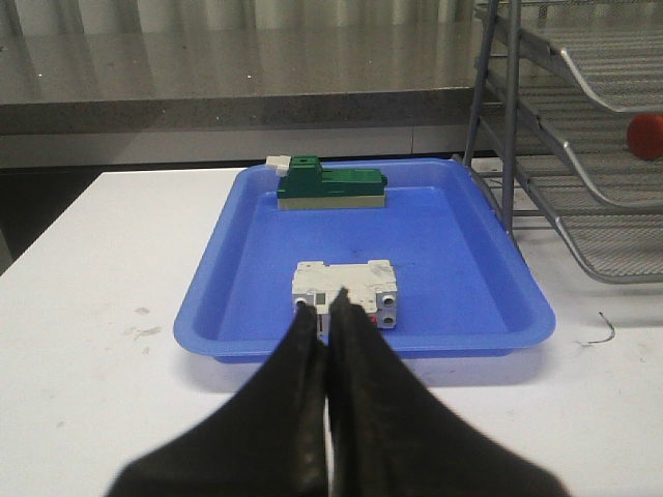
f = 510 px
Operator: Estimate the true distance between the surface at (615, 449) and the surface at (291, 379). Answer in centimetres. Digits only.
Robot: 28
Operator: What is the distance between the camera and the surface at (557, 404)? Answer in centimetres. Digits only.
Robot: 31
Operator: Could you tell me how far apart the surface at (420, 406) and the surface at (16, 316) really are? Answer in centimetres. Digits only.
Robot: 43
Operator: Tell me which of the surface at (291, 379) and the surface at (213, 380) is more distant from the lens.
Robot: surface at (213, 380)
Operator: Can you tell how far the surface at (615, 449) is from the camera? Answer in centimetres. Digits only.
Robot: 29
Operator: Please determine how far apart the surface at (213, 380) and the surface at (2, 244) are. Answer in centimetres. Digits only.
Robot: 56
